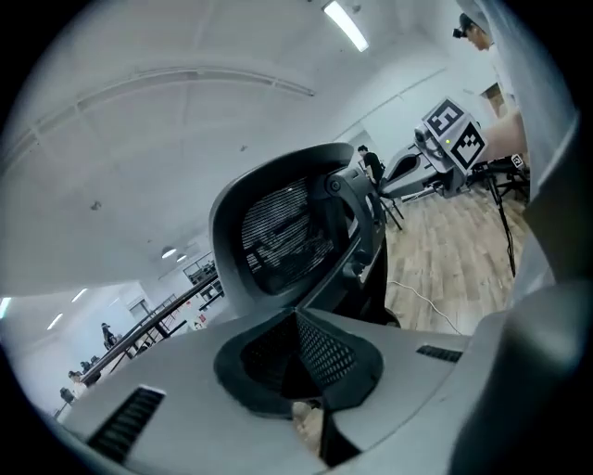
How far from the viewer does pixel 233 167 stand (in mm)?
3736

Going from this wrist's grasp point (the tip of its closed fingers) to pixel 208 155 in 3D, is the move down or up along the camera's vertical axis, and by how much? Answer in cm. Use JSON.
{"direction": "up", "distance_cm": 206.1}

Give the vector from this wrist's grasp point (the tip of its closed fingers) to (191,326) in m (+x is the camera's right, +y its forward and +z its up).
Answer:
(-0.686, 0.574, -0.523)

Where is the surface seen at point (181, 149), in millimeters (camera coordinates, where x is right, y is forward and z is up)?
(-2365, 2099, 1802)

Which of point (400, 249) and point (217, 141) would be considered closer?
point (400, 249)

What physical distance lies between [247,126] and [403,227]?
3878 mm

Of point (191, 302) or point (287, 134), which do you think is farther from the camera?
point (287, 134)

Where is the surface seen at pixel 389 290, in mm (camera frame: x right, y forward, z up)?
(888, 1131, -510)

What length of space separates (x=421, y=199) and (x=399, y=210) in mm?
536

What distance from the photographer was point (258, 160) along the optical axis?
4.058 metres

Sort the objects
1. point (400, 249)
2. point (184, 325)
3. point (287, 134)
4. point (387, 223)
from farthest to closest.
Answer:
1. point (287, 134)
2. point (387, 223)
3. point (400, 249)
4. point (184, 325)

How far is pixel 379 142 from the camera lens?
2377 mm

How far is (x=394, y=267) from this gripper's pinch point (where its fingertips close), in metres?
1.676

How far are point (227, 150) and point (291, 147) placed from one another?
177.7 centimetres

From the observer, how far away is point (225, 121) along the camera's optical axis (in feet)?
7.150

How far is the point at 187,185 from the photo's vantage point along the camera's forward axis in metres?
3.156

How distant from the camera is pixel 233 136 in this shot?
276.6cm

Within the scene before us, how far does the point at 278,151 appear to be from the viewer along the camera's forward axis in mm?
4150

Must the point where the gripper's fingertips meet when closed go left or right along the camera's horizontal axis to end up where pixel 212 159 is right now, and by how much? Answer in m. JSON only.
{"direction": "left", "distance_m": 2.150}

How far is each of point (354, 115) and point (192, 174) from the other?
414.0cm

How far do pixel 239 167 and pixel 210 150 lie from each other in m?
1.219

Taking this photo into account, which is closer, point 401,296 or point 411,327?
point 411,327

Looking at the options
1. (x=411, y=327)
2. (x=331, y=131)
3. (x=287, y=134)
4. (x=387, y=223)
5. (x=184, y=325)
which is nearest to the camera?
(x=411, y=327)

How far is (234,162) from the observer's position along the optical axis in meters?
3.619

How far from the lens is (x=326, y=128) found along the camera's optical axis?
9.237 feet

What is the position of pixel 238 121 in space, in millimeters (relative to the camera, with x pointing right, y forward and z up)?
(-1247, 2381, 2526)

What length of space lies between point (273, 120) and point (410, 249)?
4.044m
